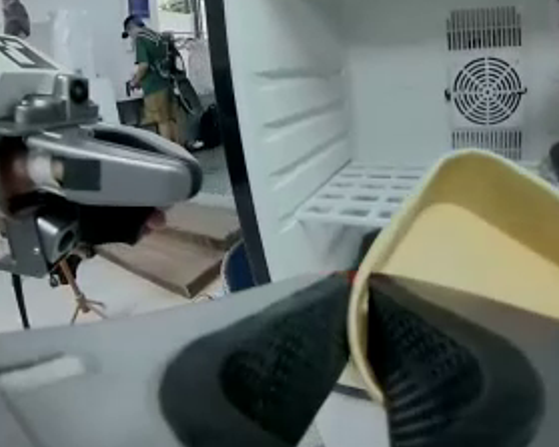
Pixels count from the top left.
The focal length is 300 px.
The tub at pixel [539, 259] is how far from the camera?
Approx. 12 cm.

